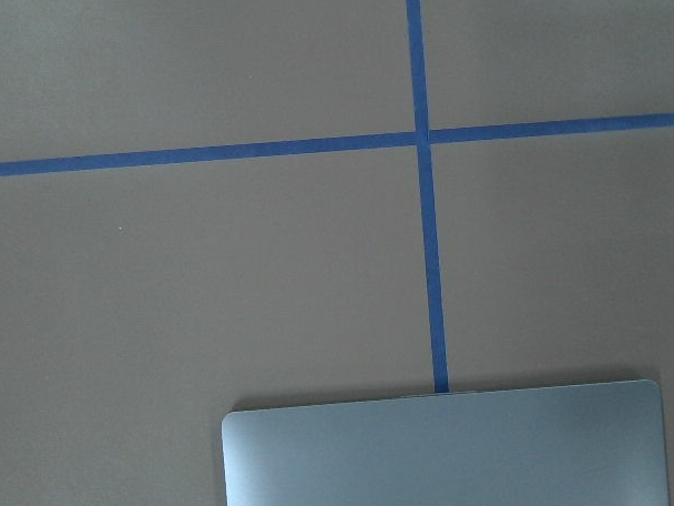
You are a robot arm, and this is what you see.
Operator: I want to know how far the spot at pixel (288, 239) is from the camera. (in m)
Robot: 0.360m.
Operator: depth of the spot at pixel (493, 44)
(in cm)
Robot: I'd estimate 36.6cm.
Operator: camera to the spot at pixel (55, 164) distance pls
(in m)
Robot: About 0.358m.
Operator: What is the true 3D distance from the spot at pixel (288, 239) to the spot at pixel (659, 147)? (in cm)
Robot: Roughly 27.0cm in a straight line.
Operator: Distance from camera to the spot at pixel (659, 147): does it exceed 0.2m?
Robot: Yes
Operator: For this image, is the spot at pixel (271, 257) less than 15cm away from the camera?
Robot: No
